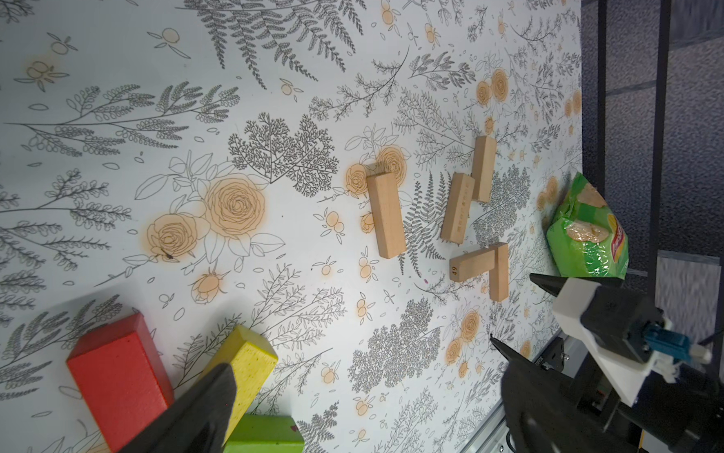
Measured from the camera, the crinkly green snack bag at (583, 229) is 0.42 meters away.
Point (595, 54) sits 0.53 meters from the camera.
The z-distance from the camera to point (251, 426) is 0.21 meters.
